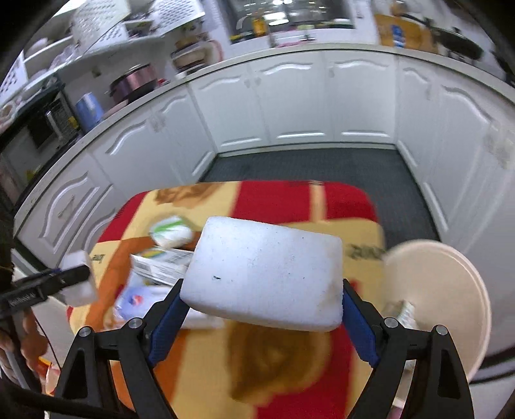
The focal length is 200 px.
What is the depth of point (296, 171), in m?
1.19
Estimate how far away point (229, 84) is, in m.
1.03
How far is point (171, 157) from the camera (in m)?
1.03
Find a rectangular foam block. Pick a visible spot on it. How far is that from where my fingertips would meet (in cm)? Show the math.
Where the fingertips would meet: at (261, 283), depth ≈ 12.9 cm
Rectangular foam block: at (267, 274), depth ≈ 9.7 cm
Ahead = object depth - fingertip depth = 9.7 - 12.9 = -3.2 cm
Right of the fingertips ≈ 0.3 cm
Down from the fingertips ≈ -1.4 cm
Straight-line distance = sqrt(ahead^2 + right^2 + down^2) = sqrt((-3.2)^2 + 0.3^2 + (-1.4)^2) = 3.5 cm
